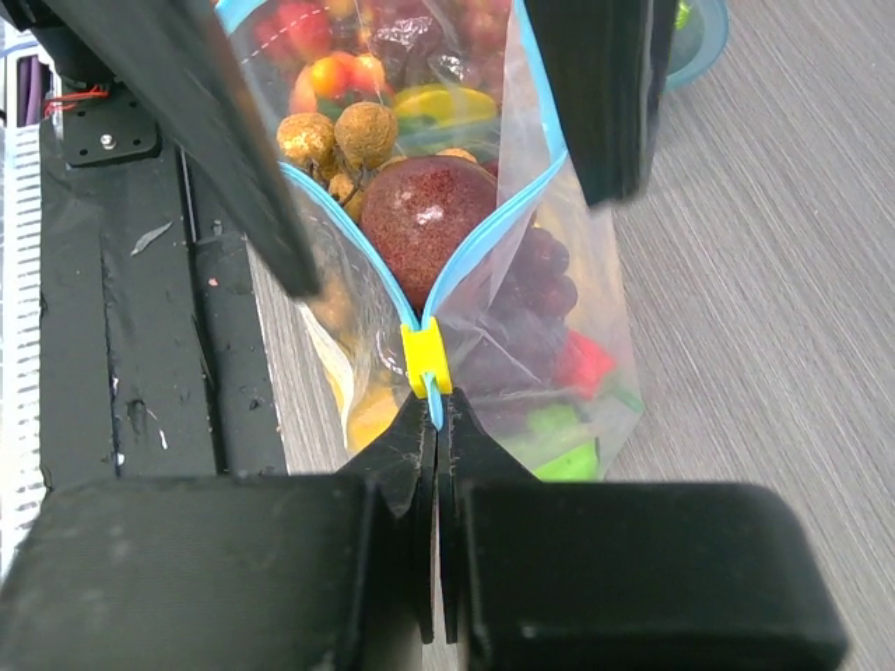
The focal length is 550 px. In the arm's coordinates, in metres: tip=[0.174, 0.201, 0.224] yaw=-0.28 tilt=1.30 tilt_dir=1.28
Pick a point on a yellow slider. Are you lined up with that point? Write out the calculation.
Yellow slider: at (427, 359)
Spot straight below the gripper: (439, 401)
Error right in the image ≈ -0.004 m
Error up in the image ≈ -0.002 m
Image right, in the arm's axes = (cos(yaw), sin(yaw)) = (cos(-0.28), sin(-0.28)) = (0.961, -0.276)
Image up, in the arm's axes = (-sin(yaw), cos(yaw)) = (0.276, 0.961)
Move = error right * image right + error up * image up = -0.004 * (0.961, -0.276) + (-0.002) * (0.276, 0.961) = (-0.004, -0.001) m
New position = tip + move = (0.174, 0.201) + (-0.004, -0.001) = (0.170, 0.200) m
Length of the move = sqrt((-0.004)^2 + (-0.001)^2) = 0.004 m
Lined up (within 0.02 m)? 0.004 < 0.02, so yes
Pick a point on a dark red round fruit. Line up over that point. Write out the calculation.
Dark red round fruit: at (427, 211)
Spot straight below the gripper: (439, 401)
Error right in the image ≈ -0.005 m
Error up in the image ≈ 0.074 m
Image right, in the arm's axes = (cos(yaw), sin(yaw)) = (cos(-0.28), sin(-0.28)) = (0.961, -0.276)
Image up, in the arm's axes = (-sin(yaw), cos(yaw)) = (0.276, 0.961)
Move = error right * image right + error up * image up = -0.005 * (0.961, -0.276) + 0.074 * (0.276, 0.961) = (0.016, 0.072) m
New position = tip + move = (0.174, 0.201) + (0.016, 0.072) = (0.190, 0.273) m
Length of the move = sqrt(0.016^2 + 0.072^2) = 0.074 m
Lined up to begin with (within 0.02 m)? 0.074 >= 0.02, so no
